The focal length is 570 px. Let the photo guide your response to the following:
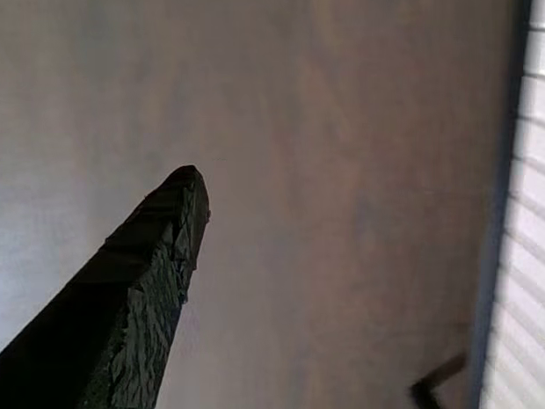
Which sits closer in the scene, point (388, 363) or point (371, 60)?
point (371, 60)

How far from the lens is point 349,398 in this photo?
1.535 ft

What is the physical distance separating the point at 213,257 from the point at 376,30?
187 millimetres

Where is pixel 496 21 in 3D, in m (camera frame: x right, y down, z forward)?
(0.148, -0.122, 0.363)

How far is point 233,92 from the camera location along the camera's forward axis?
364 millimetres

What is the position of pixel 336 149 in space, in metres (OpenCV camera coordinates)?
(0.044, -0.037, 0.385)

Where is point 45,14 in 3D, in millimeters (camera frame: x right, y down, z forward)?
(-121, -103, 338)

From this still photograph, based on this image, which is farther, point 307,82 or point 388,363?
point 388,363

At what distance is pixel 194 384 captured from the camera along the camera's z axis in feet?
1.456

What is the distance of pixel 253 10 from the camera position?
347 millimetres

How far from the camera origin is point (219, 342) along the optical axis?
43.2cm

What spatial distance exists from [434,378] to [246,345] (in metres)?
0.169

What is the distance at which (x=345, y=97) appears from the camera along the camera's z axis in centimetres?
37.2

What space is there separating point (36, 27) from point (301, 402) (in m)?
0.323

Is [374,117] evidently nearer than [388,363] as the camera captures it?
Yes

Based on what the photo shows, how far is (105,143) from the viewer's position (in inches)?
14.50

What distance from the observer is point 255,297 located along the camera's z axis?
0.421m

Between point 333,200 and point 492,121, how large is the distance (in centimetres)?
12.7

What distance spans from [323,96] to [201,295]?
0.163 m

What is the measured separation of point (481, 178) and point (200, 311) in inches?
8.93

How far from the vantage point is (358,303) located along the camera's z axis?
0.434m
